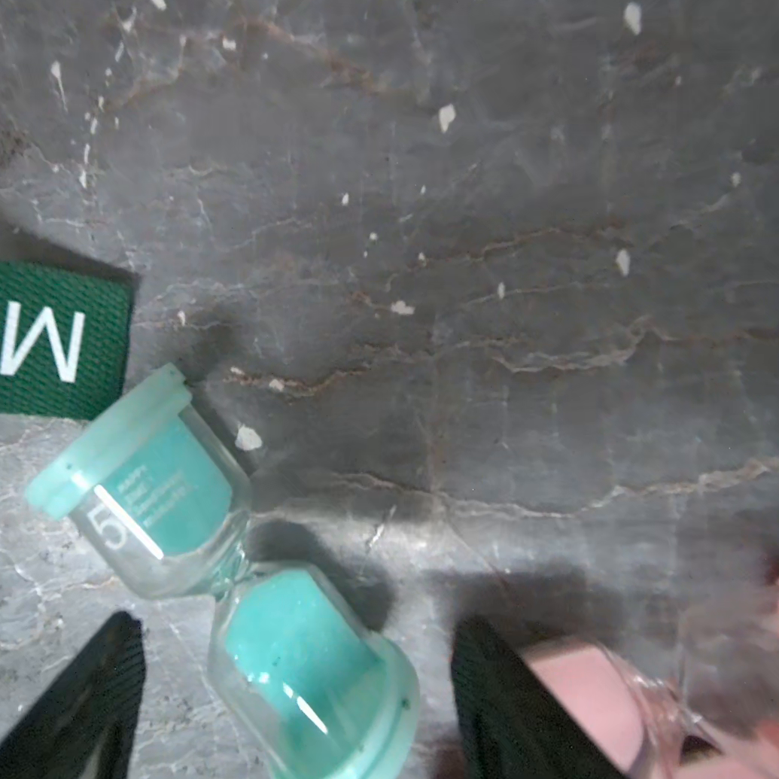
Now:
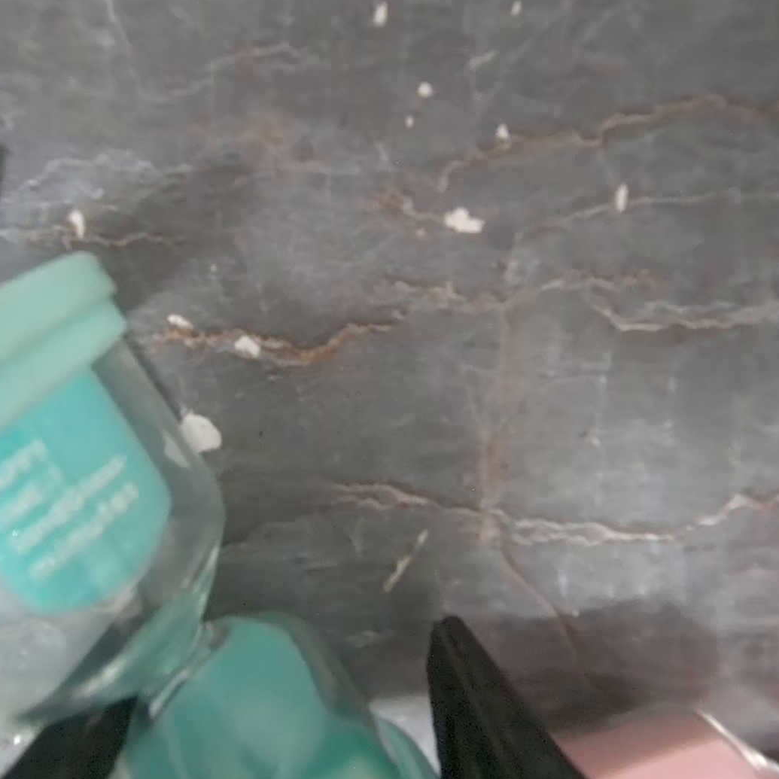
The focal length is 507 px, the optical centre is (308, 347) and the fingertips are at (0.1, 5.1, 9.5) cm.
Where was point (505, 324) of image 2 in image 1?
[434, 369]
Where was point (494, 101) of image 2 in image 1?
[414, 240]
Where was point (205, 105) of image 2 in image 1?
[251, 252]
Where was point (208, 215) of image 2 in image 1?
[252, 311]
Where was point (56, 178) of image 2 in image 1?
[171, 294]
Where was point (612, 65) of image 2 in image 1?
[485, 216]
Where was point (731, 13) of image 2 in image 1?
[555, 182]
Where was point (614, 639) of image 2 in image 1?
[540, 593]
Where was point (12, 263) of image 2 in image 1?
[146, 339]
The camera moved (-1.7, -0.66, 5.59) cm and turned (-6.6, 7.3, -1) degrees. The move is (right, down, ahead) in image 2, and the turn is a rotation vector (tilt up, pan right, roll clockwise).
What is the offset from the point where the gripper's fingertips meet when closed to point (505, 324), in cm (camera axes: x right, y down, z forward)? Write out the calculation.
Match in image 1: (434, 369)
Lens distortion: small
With the camera's turn undone = (434, 369) rotated by (6.6, -7.3, 1) degrees = (367, 312)
Parallax in x = 367 - 505 = -138 px
Pixels from centre = 367 - 308 = 59 px
Depth = (focal length * move right - pixels from centre * move ahead) / parallax = (507 * (-1.7) - 59 * 5.59) / (-138) = (-861.9 - 329.81) / (-138) = -1191.71 / (-138) = 8.6 cm
Right of the camera = (x - centre x) * depth / focal length = (505 - 308) * 8.6 / 507 = 3.3 cm
Down from the camera = (y - centre y) * depth / focal length = (324 - 347) * 8.6 / 507 = -0.4 cm
Offset = (right, down, depth) - fingertips = (3.3, -0.4, 8.6) - (0.1, 5.1, 9.5) = (3.2, -5.5, -0.9) cm
If I closed now, would that point be between the fingertips? no
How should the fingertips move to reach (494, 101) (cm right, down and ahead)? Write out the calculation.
Match in image 1: (414, 240)
Lens distortion: small
With the camera's turn undone = (414, 240) rotated by (6.6, -7.3, 1) degrees = (353, 181)
Parallax in x = 353 - 494 = -141 px
Pixels from centre = 353 - 308 = 45 px
Depth = (focal length * move right - pixels from centre * move ahead) / parallax = (507 * (-1.7) - 45 * 5.59) / (-141) = (-861.9 - 251.55) / (-141) = -1113.45 / (-141) = 7.9 cm
Right of the camera: about 2.9 cm
Down from the camera: about -3.6 cm
Offset = (right, down, depth) - fingertips = (2.9, -3.6, 7.9) - (0.1, 5.1, 9.5) = (2.8, -8.7, -1.6) cm
If I closed now, would that point be between the fingertips? no
